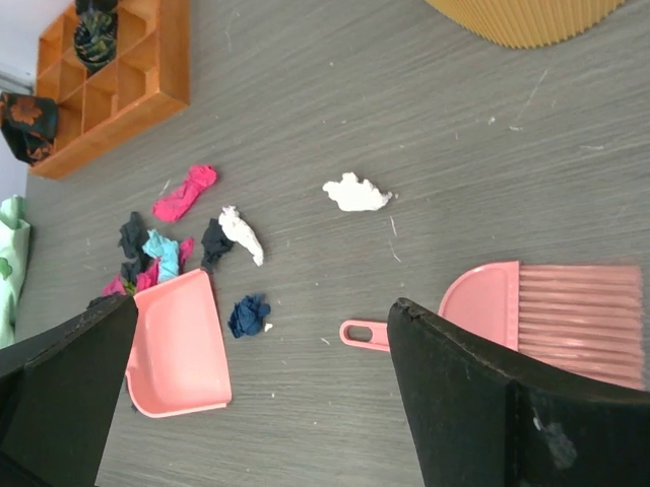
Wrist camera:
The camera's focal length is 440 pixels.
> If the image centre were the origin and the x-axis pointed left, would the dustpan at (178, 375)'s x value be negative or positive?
Positive.
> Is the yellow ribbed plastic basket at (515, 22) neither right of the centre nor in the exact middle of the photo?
No.
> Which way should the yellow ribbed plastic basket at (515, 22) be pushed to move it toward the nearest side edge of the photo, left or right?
Right.
